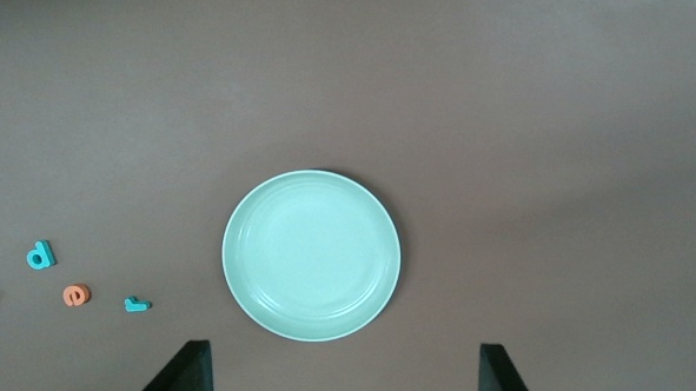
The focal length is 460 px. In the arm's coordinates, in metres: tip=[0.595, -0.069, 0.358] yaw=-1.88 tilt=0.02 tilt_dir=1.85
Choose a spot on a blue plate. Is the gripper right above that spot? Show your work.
Blue plate: pixel (310, 244)
Going straight down, the gripper lands at: (371, 202)
Error right in the image ≈ -0.071 m
Error up in the image ≈ -0.050 m
Image right, in the arm's axes = (cos(yaw), sin(yaw)) = (cos(-1.88), sin(-1.88)) = (-0.304, -0.953)
Image up, in the arm's axes = (-sin(yaw), cos(yaw)) = (0.953, -0.304)
Move = error right × image right + error up × image up = -0.071 × (-0.304, -0.953) + (-0.050) × (0.953, -0.304) = (-0.026, 0.083) m
Goal = tip + move = (0.595, -0.069) + (-0.026, 0.083) = (0.569, 0.014) m
Distance to move = √((-0.026)² + 0.083²) = 0.087 m
Lined up (within 0.02 m)? 0.087 ≥ 0.02, so no
